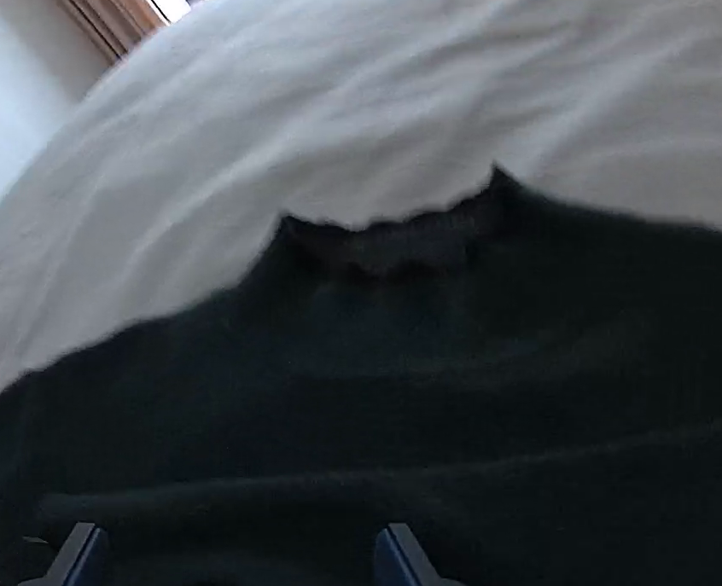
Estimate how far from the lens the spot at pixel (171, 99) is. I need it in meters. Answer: 0.537 m.
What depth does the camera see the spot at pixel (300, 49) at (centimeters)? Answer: Close to 48.1 cm.
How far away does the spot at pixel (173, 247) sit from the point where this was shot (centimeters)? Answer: Its depth is about 29.6 cm.
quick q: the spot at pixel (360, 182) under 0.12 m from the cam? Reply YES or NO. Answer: NO
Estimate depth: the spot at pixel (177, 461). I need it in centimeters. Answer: Around 18.1 cm.
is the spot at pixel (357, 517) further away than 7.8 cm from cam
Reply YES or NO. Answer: YES
